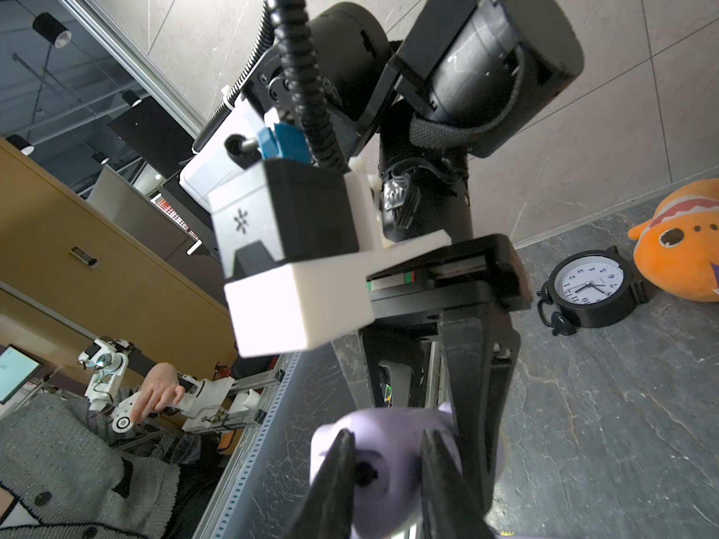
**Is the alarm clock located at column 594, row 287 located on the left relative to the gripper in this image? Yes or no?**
no

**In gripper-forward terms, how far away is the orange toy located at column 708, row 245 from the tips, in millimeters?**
232 millimeters

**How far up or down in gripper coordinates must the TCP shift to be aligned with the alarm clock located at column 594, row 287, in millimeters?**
down 121 millimeters

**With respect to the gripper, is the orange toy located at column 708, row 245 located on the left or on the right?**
right

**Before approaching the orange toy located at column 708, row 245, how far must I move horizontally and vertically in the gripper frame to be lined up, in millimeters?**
right 328 millimeters, then down 32 millimeters

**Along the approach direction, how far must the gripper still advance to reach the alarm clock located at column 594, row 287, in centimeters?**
31 centimeters

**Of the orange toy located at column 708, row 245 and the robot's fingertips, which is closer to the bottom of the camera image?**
the robot's fingertips

